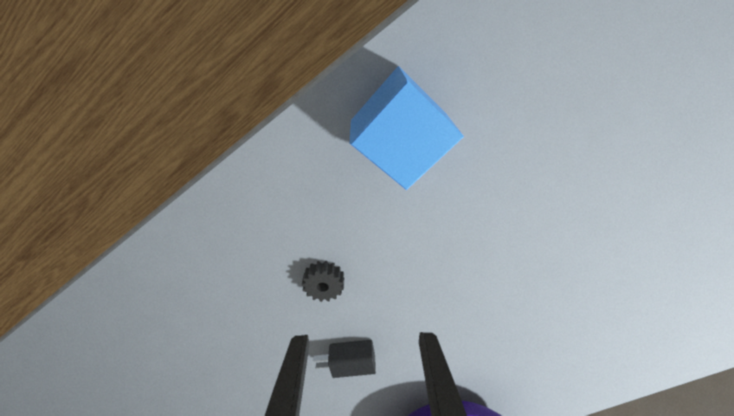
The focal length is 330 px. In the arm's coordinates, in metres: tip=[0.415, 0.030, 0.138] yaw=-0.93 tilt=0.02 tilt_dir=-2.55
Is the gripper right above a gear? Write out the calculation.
Gear: pixel (325, 276)
Going straight down, the gripper lands at: (361, 152)
Offset right in the picture ≈ -0.033 m
Offset up in the picture ≈ -0.111 m
Picture right, in the arm's axes = (cos(yaw), sin(yaw)) = (cos(-0.93), sin(-0.93)) = (0.598, -0.802)
Picture up, in the arm's axes = (-sin(yaw), cos(yaw)) = (0.802, 0.598)
Move = offset right × picture right + offset up × picture up = -0.033 × (0.598, -0.802) + (-0.111) × (0.802, 0.598) = (-0.109, -0.040) m
Target = tip + move = (0.415, 0.030) + (-0.109, -0.040) = (0.306, -0.010) m
Length of the move = √((-0.109)² + (-0.040)²) = 0.116 m
Lined up (within 0.02 m)? 0.116 ≥ 0.02, so no
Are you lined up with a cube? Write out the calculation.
Cube: pixel (402, 130)
Going straight down, the gripper lands at: (361, 152)
Offset right in the picture ≈ 0.025 m
Offset up in the picture ≈ 0.034 m
Picture right, in the arm's axes = (cos(yaw), sin(yaw)) = (cos(-0.93), sin(-0.93)) = (0.598, -0.802)
Picture up, in the arm's axes = (-sin(yaw), cos(yaw)) = (0.802, 0.598)
Move = offset right × picture right + offset up × picture up = 0.025 × (0.598, -0.802) + 0.034 × (0.802, 0.598) = (0.042, 0.000) m
Target = tip + move = (0.415, 0.030) + (0.042, 0.000) = (0.457, 0.030) m
Length of the move = √(0.042² + 0.000²) = 0.042 m
Lined up (within 0.02 m)? 0.042 ≥ 0.02, so no
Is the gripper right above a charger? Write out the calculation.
Charger: pixel (349, 359)
Going straight down, the gripper lands at: (361, 152)
Offset right in the picture ≈ -0.016 m
Offset up in the picture ≈ -0.222 m
Picture right, in the arm's axes = (cos(yaw), sin(yaw)) = (cos(-0.93), sin(-0.93)) = (0.598, -0.802)
Picture up, in the arm's axes = (-sin(yaw), cos(yaw)) = (0.802, 0.598)
Move = offset right × picture right + offset up × picture up = -0.016 × (0.598, -0.802) + (-0.222) × (0.802, 0.598) = (-0.188, -0.120) m
Target = tip + move = (0.415, 0.030) + (-0.188, -0.120) = (0.227, -0.090) m
Length of the move = √((-0.188)² + (-0.120)²) = 0.223 m
Lined up (within 0.02 m)? 0.223 ≥ 0.02, so no
